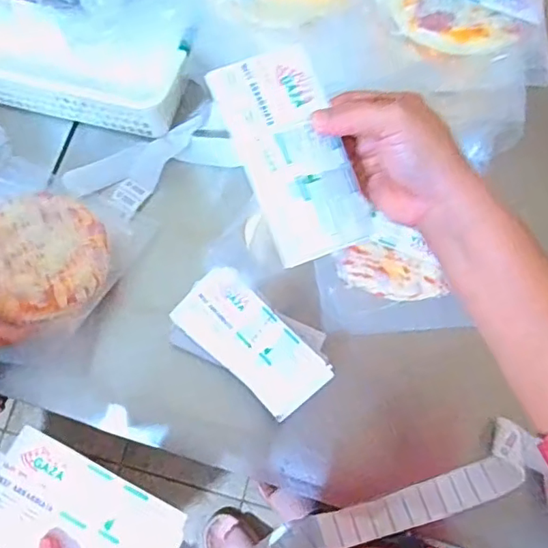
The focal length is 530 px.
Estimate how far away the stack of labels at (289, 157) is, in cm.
34.5
